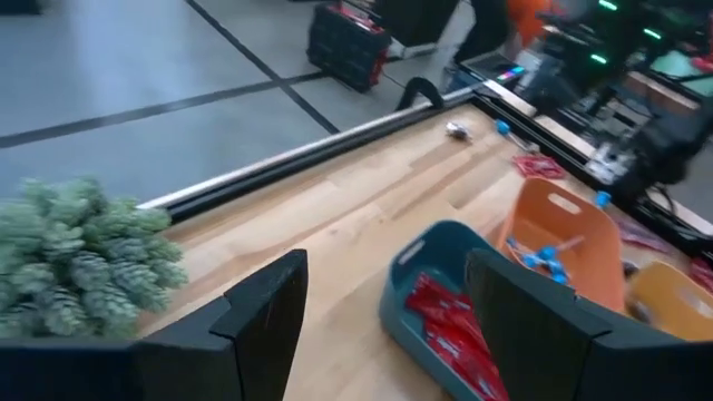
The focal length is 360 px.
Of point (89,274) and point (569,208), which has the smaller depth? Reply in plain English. Point (89,274) is nearer.
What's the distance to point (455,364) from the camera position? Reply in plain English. Roughly 0.367 metres.
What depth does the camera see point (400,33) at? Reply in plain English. I'd say 3.189 metres.
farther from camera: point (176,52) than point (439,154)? Yes
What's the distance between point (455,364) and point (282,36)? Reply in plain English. Best guess: 2.902 metres.
